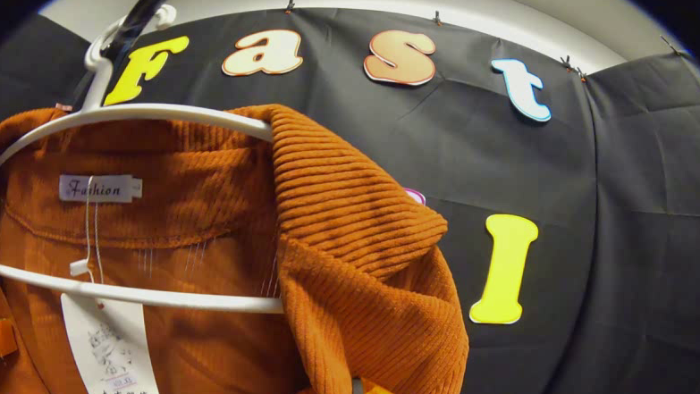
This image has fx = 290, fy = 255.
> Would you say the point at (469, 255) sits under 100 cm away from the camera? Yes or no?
Yes
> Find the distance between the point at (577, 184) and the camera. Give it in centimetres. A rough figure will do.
63 cm
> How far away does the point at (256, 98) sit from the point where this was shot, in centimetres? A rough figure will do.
64 cm
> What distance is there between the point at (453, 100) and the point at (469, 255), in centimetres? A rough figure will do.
44 cm
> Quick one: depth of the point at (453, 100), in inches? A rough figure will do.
26 in
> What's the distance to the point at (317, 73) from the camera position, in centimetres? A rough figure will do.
67 cm
